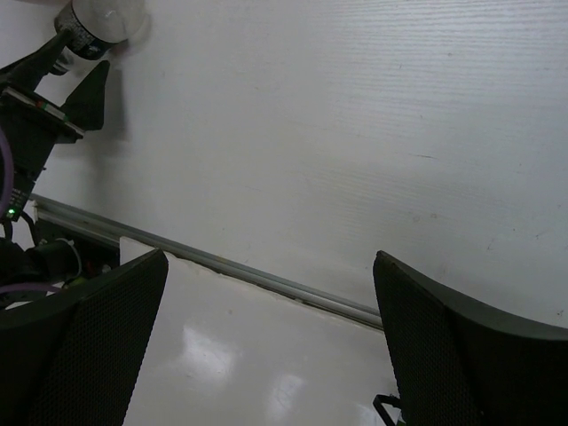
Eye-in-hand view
Question: What is the fingertip distance to the bottle (mm)? Roughly is fine. Number only.
Answer: 369

